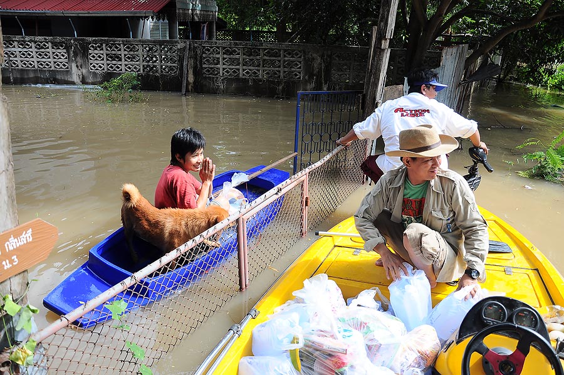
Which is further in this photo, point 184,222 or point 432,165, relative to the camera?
point 184,222

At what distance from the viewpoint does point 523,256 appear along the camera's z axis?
11.0 feet

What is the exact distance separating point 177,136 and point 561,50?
40.5ft

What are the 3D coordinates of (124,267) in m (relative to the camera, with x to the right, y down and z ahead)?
(-1.42, 0.72, 3.61)

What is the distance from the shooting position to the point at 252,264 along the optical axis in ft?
13.7

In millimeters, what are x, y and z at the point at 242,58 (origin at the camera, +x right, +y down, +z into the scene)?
(-1401, -4535, 14148)

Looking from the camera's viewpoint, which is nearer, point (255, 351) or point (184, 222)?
point (255, 351)

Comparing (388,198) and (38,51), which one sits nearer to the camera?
(388,198)

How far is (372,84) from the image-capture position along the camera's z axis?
5.95m

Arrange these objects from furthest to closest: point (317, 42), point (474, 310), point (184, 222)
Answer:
1. point (317, 42)
2. point (184, 222)
3. point (474, 310)

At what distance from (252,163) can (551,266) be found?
5237 millimetres

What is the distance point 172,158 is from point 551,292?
318cm

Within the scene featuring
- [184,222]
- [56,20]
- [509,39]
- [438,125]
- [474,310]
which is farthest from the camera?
[56,20]

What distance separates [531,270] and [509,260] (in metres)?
0.18

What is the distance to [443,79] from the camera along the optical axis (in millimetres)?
8383

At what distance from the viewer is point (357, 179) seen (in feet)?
20.8

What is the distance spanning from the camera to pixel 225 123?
10320 millimetres

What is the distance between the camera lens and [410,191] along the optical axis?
9.62 ft

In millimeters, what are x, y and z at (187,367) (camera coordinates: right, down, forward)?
(-703, 1338, 2994)

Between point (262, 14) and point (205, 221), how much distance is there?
1468cm

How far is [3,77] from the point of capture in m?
15.1

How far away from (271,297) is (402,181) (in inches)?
49.1

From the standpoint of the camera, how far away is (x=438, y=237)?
275 centimetres
